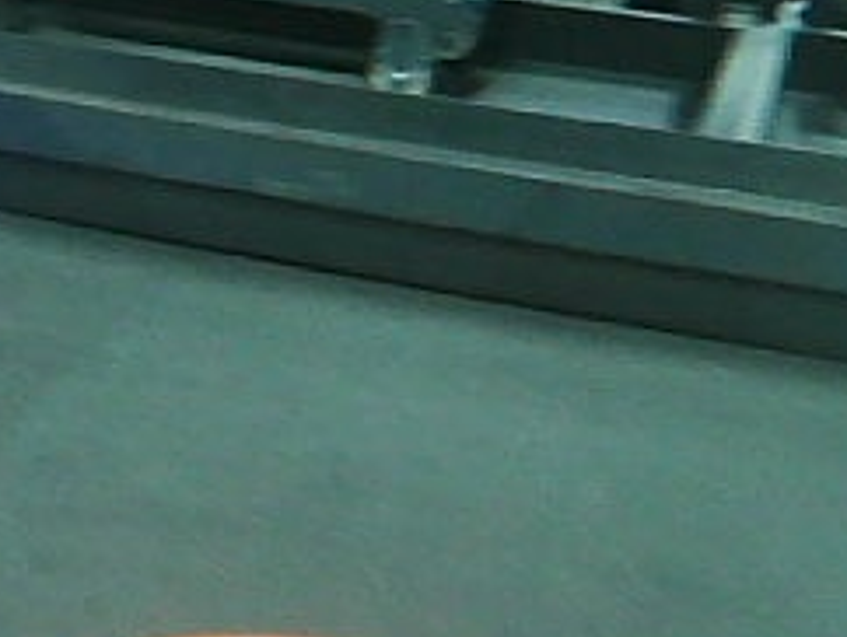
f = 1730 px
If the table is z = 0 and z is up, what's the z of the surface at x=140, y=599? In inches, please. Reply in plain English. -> It's 0.0 inches up.
